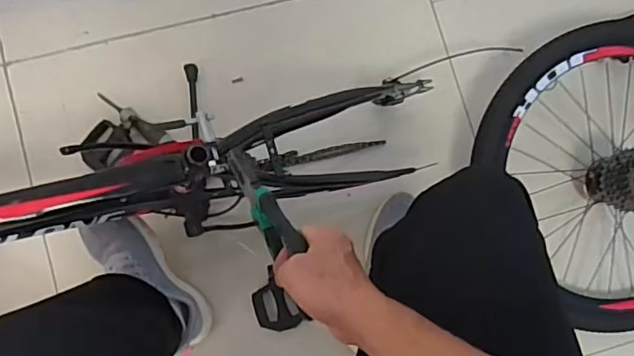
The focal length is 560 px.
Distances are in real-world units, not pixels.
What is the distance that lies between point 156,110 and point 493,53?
2.075 feet

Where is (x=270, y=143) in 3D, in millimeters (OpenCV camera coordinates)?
(-58, -40, 732)

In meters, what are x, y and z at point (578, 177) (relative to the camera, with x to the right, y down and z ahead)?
(0.470, 0.001, 0.983)

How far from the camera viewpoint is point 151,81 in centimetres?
104.8

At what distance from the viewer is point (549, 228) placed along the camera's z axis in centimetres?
99.4

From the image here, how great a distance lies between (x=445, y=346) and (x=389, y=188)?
0.608m

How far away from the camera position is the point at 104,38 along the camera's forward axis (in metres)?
1.074

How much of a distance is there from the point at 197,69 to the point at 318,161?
0.274 m

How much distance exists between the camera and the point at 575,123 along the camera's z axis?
96.8cm

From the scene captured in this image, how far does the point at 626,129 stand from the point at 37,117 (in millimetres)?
1032

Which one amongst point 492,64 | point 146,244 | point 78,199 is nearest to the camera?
point 78,199

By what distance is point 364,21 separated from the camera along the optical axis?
1.108 meters

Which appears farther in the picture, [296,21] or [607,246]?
[296,21]

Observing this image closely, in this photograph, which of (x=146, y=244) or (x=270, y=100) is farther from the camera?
(x=270, y=100)

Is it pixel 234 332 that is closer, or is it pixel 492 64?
pixel 234 332

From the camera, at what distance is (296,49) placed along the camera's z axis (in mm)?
1094

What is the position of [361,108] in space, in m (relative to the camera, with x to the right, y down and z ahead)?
(0.086, -0.125, 1.070)

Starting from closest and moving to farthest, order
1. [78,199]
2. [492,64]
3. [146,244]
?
[78,199] → [146,244] → [492,64]

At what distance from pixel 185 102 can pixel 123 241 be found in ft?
0.990

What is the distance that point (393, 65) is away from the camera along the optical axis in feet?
3.594

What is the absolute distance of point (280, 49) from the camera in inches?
42.80

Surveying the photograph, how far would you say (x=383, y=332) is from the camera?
0.416 metres

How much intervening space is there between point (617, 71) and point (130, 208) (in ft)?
2.700
